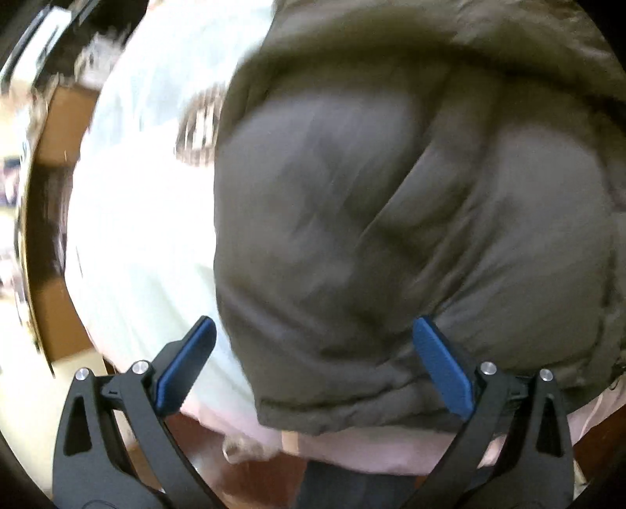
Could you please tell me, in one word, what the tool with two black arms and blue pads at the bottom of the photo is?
Gripper
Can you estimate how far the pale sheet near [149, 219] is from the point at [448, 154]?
Somewhere around 274 mm.
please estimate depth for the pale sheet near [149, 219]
I'd say 216 mm.
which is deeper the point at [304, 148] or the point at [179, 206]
The point at [179, 206] is the farther one.
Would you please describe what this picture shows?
A puffy, dark grey-brown piece of fabric lies on a pale, light-coloured cloth, with two blue-padded black fingers reaching in from the bottom and some blurry clutter at the left.
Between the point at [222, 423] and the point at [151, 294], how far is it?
Roughly 165 mm.
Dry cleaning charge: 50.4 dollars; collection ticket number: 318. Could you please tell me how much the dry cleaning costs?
50.4 dollars
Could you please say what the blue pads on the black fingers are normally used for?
They are used to hold objects securely when the fingers close on them.
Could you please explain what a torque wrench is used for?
A torque wrench is used to tighten bolts or nuts to a specific torque.
